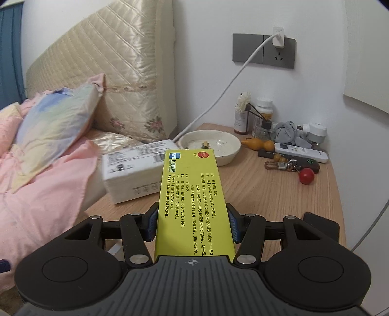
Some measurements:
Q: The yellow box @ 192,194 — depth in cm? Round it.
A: Somewhere near 13 cm.
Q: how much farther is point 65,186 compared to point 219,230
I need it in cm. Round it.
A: Point 65,186 is farther by 24 cm.
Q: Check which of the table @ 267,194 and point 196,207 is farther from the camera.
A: The table @ 267,194, by depth.
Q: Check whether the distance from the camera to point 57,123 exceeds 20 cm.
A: yep
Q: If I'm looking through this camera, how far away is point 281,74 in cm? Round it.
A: Roughly 40 cm.
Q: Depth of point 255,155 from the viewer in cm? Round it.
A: The camera is 41 cm from point 255,155.
